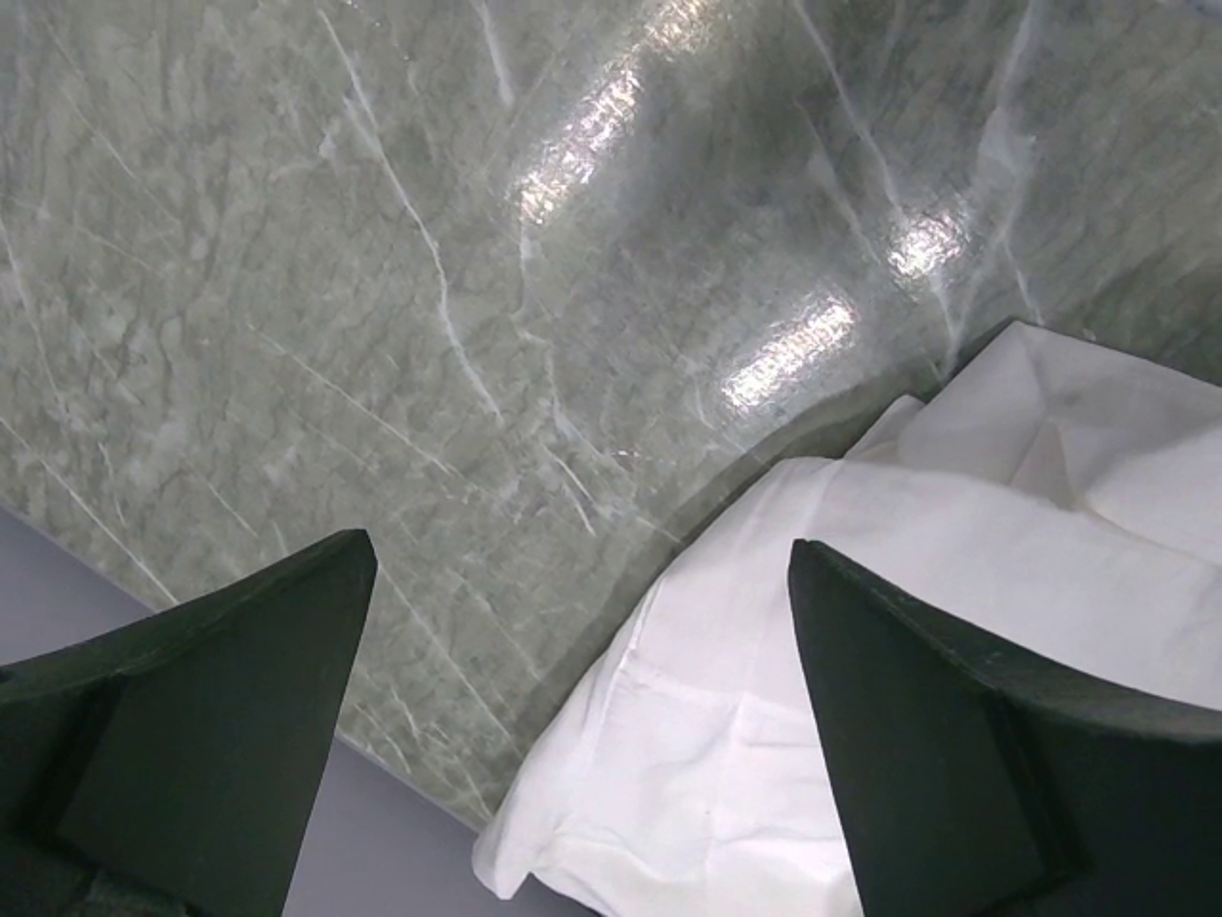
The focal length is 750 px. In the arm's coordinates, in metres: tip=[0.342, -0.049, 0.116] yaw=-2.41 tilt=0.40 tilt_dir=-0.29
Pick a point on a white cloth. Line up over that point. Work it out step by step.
White cloth: pixel (1041, 505)
Going straight down, the gripper lands at: (666, 352)
Error right in the picture ~ 0.103 m
Error up in the picture ~ -0.010 m
Picture right, in the arm's axes = (cos(yaw), sin(yaw)) = (cos(-2.41), sin(-2.41)) = (-0.744, -0.668)
Picture up, in the arm's axes = (-sin(yaw), cos(yaw)) = (0.668, -0.744)
Move = error right * picture right + error up * picture up = 0.103 * (-0.744, -0.668) + (-0.010) * (0.668, -0.744) = (-0.083, -0.061) m
New position = tip + move = (0.342, -0.049) + (-0.083, -0.061) = (0.259, -0.110) m
Length of the move = sqrt((-0.083)**2 + (-0.061)**2) = 0.103 m
Already lined up (within 0.02 m)? 0.103 >= 0.02, so no
